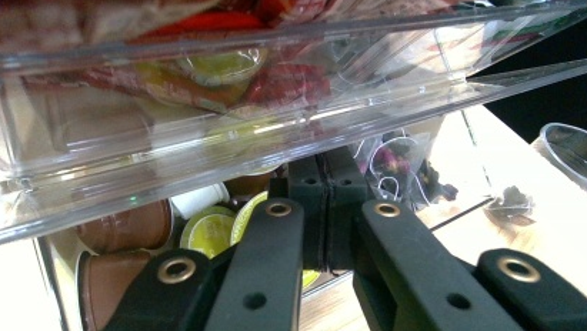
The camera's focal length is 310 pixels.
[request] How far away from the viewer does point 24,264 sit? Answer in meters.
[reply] In this image, the depth of point 24,264 is roughly 0.209 m.
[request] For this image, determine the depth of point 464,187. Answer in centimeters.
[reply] In this image, the depth of point 464,187 is roughly 23.2 cm.
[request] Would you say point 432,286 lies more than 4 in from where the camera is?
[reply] no
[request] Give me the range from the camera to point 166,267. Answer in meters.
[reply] The depth of point 166,267 is 0.060 m.
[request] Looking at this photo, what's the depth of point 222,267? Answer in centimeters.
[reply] The estimated depth of point 222,267 from the camera is 6.5 cm.
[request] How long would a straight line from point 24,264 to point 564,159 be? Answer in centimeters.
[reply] As the crow flies, point 24,264 to point 564,159 is 42.6 cm.
